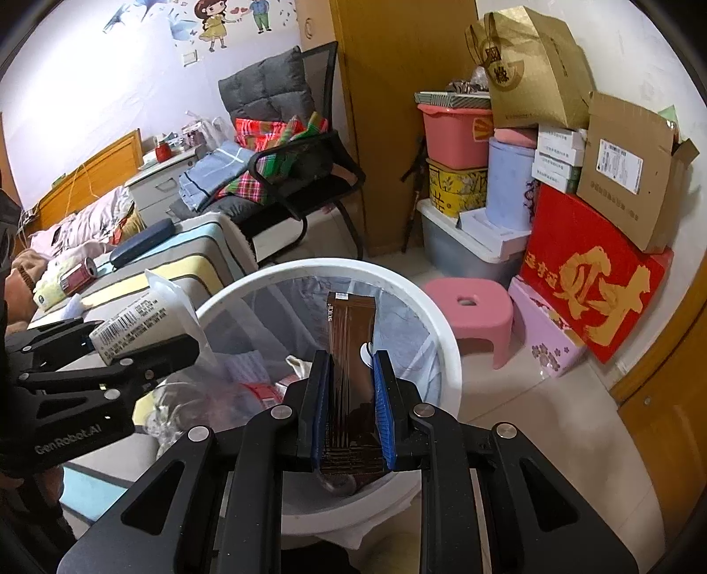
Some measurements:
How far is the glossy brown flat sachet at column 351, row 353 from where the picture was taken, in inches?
4.7 in

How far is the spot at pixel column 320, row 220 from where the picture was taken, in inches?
53.9 in

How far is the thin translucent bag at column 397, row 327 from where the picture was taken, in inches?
9.6 in

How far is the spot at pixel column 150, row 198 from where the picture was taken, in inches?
37.4 in

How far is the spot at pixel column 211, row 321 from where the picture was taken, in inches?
9.4 in

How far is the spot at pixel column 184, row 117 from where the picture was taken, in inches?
42.5 in

